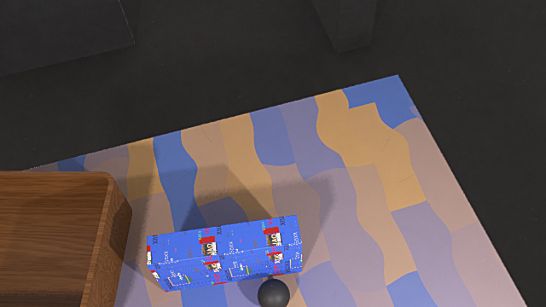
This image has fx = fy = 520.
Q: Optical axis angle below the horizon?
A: Roughly 57 deg.
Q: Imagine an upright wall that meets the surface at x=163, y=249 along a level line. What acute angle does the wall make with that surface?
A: Roughly 90 deg.
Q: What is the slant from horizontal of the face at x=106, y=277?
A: Roughly 90 deg.
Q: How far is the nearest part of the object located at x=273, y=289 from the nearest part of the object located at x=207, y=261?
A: Roughly 12 millimetres.
